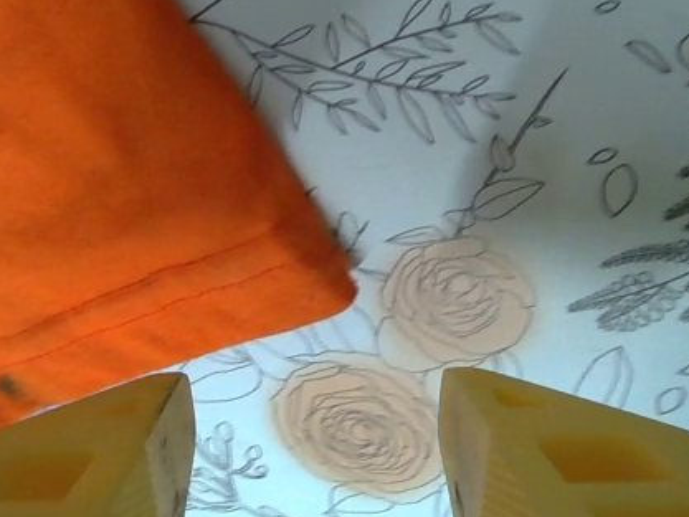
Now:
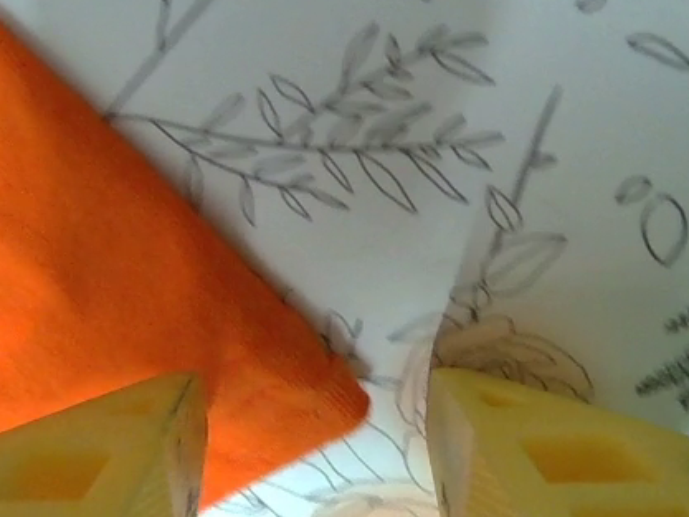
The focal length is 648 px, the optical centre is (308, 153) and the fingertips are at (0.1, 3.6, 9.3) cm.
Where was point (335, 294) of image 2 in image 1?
[351, 197]
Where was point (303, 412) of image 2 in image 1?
[302, 292]
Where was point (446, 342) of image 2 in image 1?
[432, 250]
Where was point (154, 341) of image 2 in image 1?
[190, 212]
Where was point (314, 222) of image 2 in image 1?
[348, 136]
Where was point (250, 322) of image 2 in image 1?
[275, 209]
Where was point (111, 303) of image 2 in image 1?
[159, 175]
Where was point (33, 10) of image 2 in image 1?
out of view
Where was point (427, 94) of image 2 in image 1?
[464, 53]
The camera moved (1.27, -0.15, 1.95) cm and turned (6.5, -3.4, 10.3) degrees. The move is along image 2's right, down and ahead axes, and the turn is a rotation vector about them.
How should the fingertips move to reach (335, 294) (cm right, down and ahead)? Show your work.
In image 1: (351, 197)
Lens distortion: small
Corrected for the turn = (351, 197) rotated by (-6.5, 3.4, -10.3) degrees = (405, 260)
Parallax in x = 405 - 335 = 70 px
Pixels from centre = 405 - 308 = 97 px
Depth = (focal length * move right - pixels from centre * move ahead) / parallax = (648 * 1.27 - 97 * 1.95) / 70 = (822.96 - 189.15) / 70 = 633.81 / 70 = 9.1 cm
Right of the camera = (x - centre x) * depth / focal length = (335 - 308) * 9.1 / 648 = 0.4 cm
Down from the camera = (y - centre y) * depth / focal length = (294 - 153) * 9.1 / 648 = 2.0 cm
Offset = (right, down, depth) - fingertips = (0.4, 2.0, 9.1) - (0.1, 3.6, 9.3) = (0.3, -1.6, -0.2) cm
Between the fingers? maybe
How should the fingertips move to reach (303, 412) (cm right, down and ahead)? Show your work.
In image 1: (302, 292)
Lens distortion: small
Corrected for the turn = (302, 292) rotated by (-6.5, 3.4, -10.3) degrees = (373, 366)
Parallax in x = 373 - 303 = 70 px
Pixels from centre = 373 - 308 = 65 px
Depth = (focal length * move right - pixels from centre * move ahead) / parallax = (648 * 1.27 - 65 * 1.95) / 70 = (822.96 - 126.75) / 70 = 696.21 / 70 = 9.9 cm
Right of the camera = (x - centre x) * depth / focal length = (303 - 308) * 9.9 / 648 = -0.1 cm
Down from the camera = (y - centre y) * depth / focal length = (412 - 153) * 9.9 / 648 = 4.0 cm
Offset = (right, down, depth) - fingertips = (-0.1, 4.0, 9.9) - (0.1, 3.6, 9.3) = (-0.2, 0.4, 0.6) cm
Between the fingers? yes
